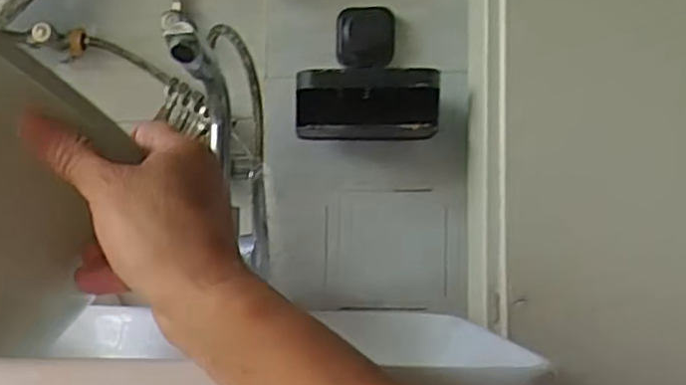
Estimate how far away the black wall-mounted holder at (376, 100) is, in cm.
68.4
